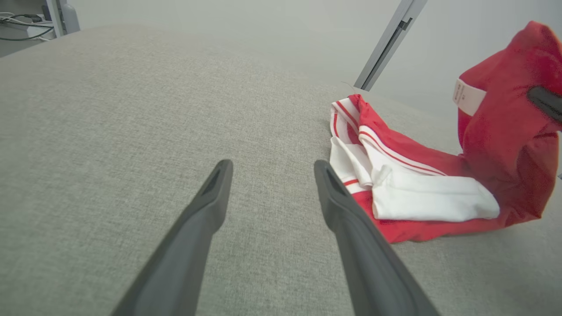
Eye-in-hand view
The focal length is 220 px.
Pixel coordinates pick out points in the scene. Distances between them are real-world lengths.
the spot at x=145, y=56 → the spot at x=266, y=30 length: 0.46 m
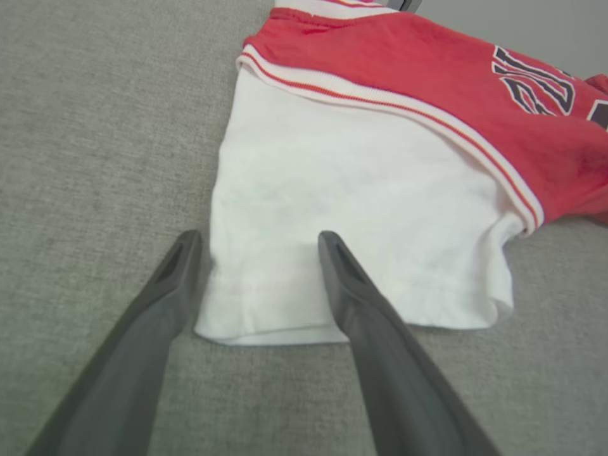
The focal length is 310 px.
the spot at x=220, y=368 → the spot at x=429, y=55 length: 0.20 m
